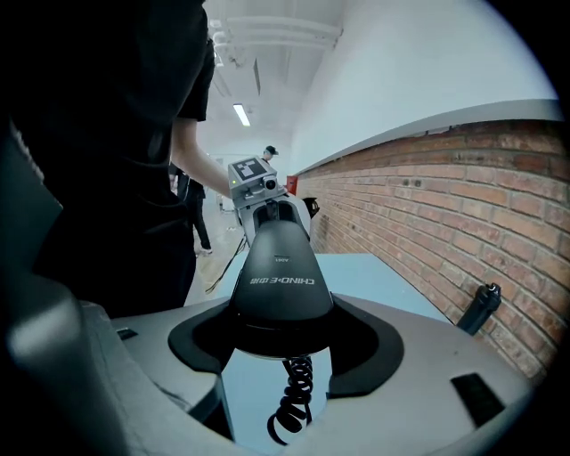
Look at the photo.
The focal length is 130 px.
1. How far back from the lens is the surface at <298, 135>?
Approx. 278 centimetres.
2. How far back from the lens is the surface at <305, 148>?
Approx. 217 centimetres.
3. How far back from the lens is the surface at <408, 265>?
Approx. 49 centimetres.
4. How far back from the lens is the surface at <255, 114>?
Approx. 294 centimetres.
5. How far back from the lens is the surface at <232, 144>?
Approx. 359 centimetres.
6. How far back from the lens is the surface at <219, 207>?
Approx. 511 centimetres.
